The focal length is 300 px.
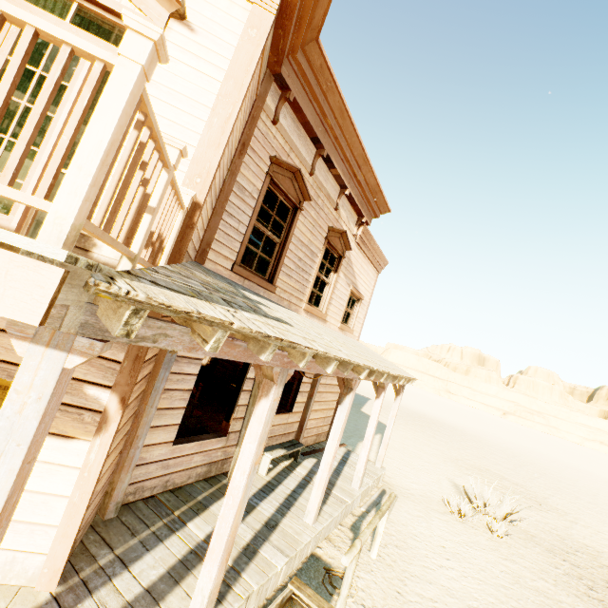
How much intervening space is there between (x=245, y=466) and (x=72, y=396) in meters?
1.84

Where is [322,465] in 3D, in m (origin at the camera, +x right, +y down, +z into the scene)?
(0.33, 2.85, 5.38)

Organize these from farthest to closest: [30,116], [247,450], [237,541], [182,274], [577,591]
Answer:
[577,591] > [237,541] > [247,450] > [182,274] > [30,116]

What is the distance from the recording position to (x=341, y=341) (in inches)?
258

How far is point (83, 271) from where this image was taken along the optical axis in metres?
1.43

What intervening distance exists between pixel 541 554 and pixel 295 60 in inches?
503

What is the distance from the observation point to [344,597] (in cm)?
410

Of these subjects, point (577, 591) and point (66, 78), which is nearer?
point (66, 78)

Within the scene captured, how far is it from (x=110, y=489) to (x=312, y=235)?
18.4 ft

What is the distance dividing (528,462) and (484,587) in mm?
22773

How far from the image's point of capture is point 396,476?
409 inches

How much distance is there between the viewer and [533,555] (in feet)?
25.8

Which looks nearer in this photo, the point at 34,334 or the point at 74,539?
the point at 34,334

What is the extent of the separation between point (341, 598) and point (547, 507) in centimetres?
1357

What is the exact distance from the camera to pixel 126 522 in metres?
3.99

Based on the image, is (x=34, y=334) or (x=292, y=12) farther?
(x=292, y=12)

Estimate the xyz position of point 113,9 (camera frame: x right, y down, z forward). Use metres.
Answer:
(-1.96, -3.03, 3.13)

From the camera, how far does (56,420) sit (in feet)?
9.59

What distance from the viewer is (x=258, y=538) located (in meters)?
4.48

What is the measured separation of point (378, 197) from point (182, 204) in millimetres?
6614

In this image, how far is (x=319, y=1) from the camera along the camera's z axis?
4039mm

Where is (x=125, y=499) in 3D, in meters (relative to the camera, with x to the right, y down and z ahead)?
(-2.51, 2.75, 4.29)

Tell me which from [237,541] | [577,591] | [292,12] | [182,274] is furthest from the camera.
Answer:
[577,591]
